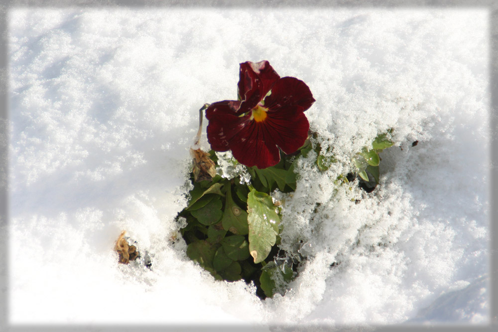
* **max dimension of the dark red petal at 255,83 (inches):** 1
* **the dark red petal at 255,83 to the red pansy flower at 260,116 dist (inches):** 1
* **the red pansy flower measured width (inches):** 2
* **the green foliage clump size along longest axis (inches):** 6
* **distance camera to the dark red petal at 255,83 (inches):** 8
